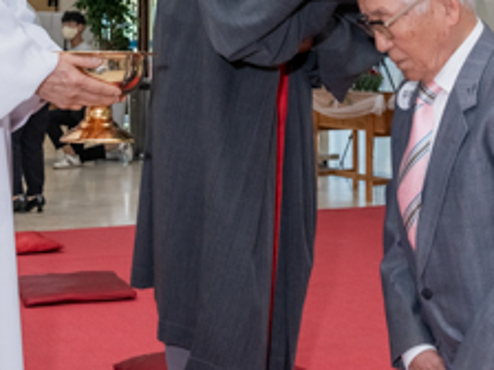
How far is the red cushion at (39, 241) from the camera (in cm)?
586.7
